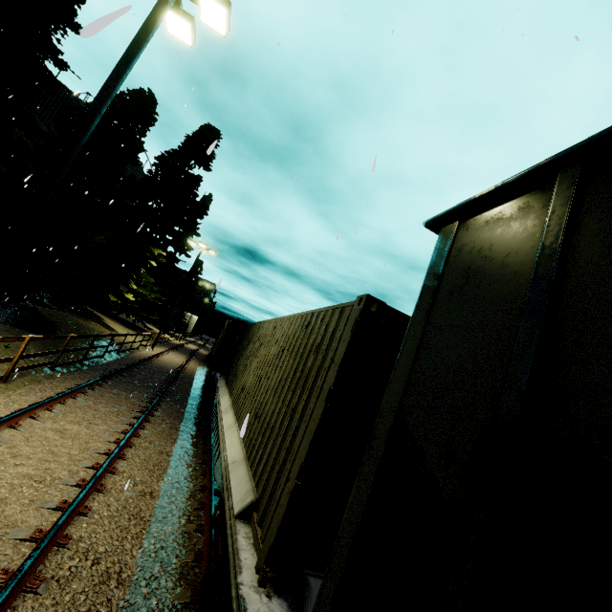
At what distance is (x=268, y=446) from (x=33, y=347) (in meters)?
11.4

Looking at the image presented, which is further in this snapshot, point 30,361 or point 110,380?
point 110,380

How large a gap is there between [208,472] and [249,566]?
17.5 ft

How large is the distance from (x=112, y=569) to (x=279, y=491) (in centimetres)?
290

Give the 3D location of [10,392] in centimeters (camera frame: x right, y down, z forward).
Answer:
(-751, 220, 779)

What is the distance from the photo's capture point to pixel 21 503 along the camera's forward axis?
14.2ft

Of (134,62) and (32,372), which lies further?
(32,372)

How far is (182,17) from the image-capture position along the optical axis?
725 centimetres

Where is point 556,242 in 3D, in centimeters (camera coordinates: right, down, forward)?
(88, -22, 108)

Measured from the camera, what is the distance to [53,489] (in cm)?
486

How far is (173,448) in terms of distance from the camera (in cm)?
842

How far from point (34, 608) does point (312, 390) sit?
351 centimetres

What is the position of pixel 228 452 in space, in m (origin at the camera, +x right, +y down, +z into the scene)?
(-1.28, 2.41, 5.03)

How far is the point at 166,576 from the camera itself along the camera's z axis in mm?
4168

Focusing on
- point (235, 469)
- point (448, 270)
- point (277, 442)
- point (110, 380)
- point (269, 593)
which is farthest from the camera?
point (110, 380)

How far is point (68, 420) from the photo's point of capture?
289 inches

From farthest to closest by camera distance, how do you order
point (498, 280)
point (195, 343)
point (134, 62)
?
1. point (195, 343)
2. point (134, 62)
3. point (498, 280)

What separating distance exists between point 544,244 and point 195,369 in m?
26.3

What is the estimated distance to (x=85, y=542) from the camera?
409 centimetres

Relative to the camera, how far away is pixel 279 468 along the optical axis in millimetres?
3264

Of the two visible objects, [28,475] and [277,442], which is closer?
[277,442]

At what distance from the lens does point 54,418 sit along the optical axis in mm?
7141

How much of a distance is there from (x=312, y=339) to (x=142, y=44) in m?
7.16
